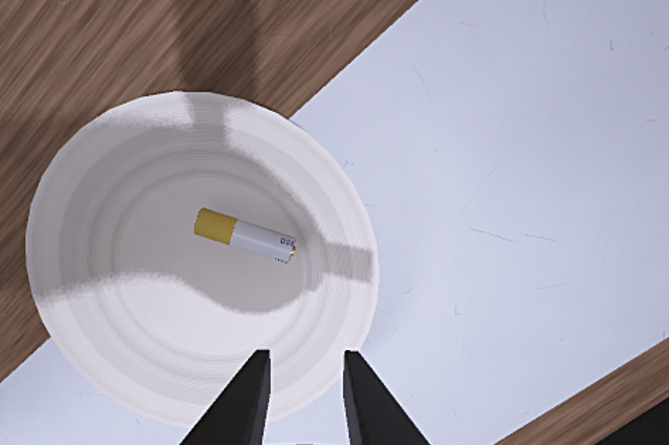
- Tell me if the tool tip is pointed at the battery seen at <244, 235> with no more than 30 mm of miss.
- Nope
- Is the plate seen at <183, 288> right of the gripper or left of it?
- Left
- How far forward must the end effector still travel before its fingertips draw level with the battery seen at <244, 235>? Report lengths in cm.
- About 7.3 cm
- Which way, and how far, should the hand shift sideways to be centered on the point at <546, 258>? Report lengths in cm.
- 13.0 cm right
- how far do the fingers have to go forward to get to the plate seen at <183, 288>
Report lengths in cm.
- About 8.9 cm
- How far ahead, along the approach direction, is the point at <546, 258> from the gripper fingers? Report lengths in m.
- About 0.091 m
